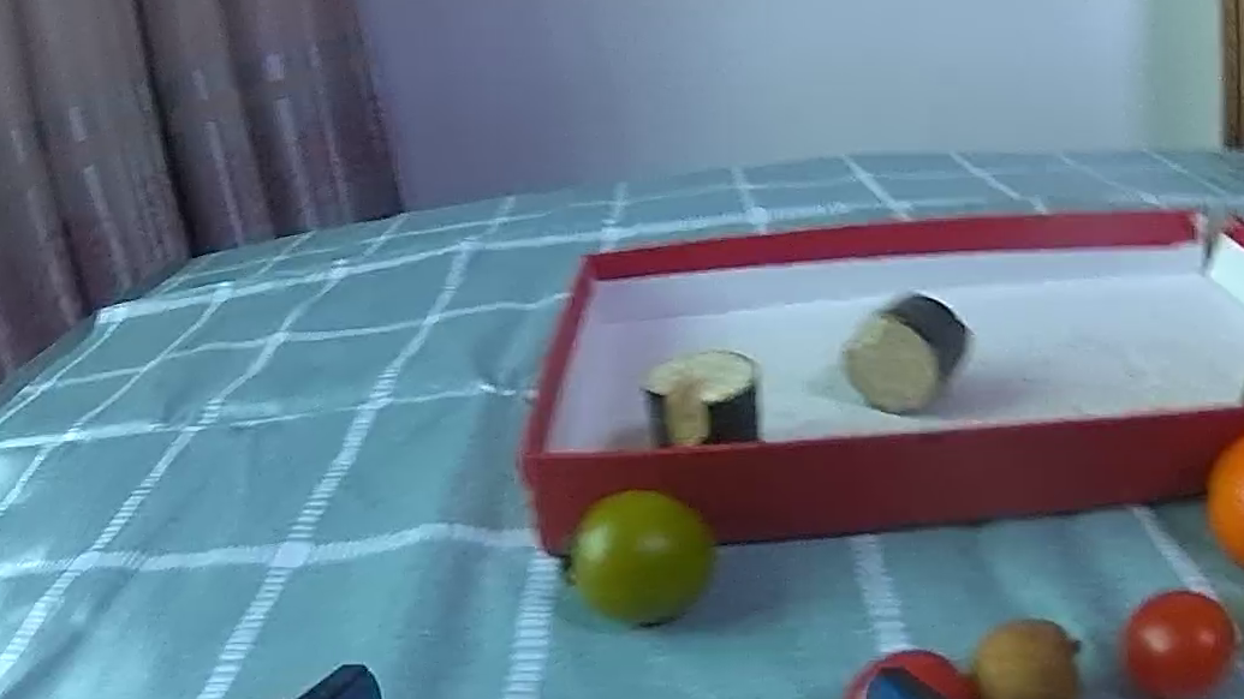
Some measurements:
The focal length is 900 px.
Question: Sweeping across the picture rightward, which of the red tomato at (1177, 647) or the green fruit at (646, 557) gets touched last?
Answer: the red tomato

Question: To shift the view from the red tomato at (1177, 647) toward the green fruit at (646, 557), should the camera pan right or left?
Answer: left

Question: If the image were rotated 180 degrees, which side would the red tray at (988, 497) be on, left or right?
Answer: left

